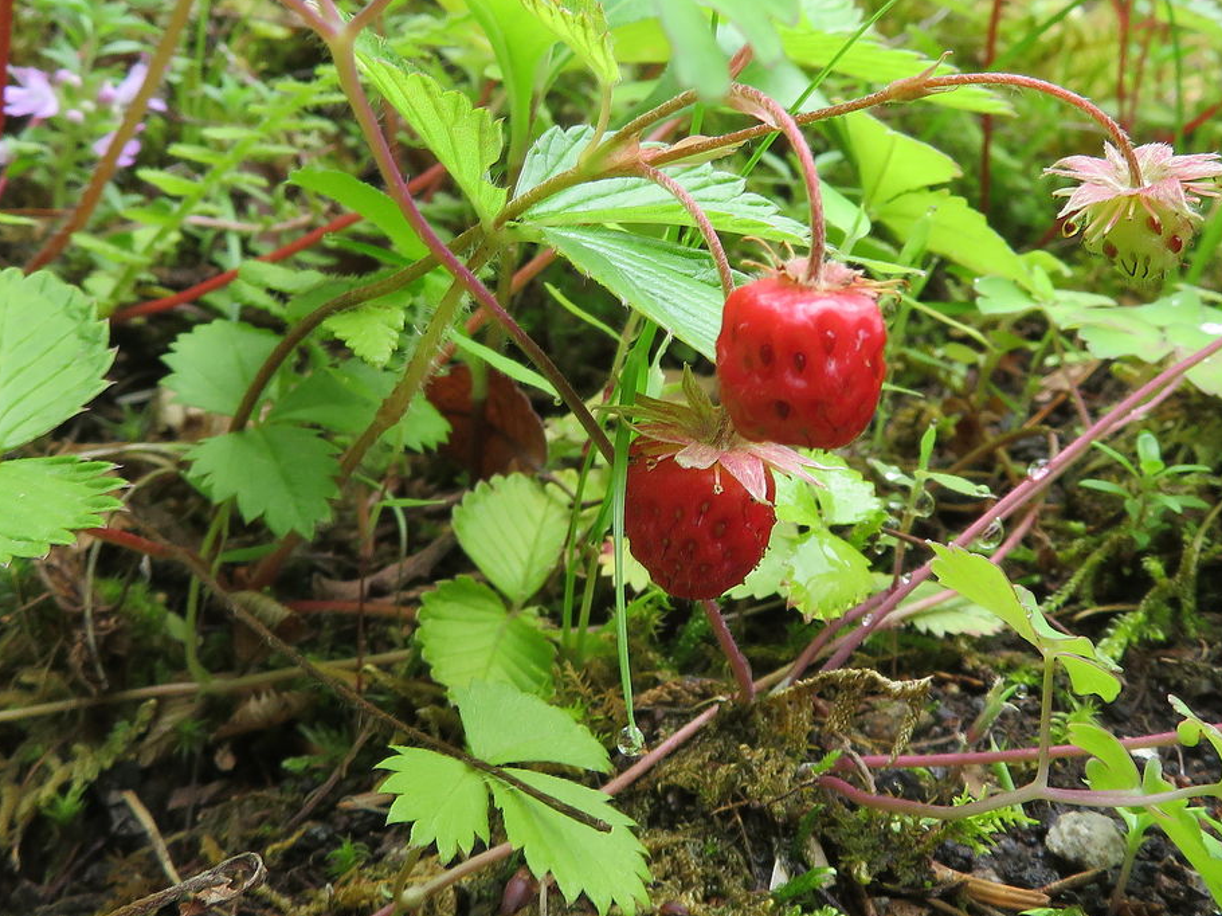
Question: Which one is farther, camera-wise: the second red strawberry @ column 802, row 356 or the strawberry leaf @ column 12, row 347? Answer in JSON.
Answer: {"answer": "strawberry leaf"}

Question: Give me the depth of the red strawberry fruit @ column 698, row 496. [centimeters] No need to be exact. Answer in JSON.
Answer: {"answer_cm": 10}

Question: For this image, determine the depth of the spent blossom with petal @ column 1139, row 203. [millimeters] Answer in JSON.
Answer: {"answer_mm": 108}

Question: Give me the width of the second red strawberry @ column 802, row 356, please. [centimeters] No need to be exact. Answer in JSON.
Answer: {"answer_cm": 1}

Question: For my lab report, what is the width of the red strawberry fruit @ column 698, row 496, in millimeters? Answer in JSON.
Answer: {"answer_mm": 13}

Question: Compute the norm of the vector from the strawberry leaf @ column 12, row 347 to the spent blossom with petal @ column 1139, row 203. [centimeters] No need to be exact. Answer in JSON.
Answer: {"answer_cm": 9}

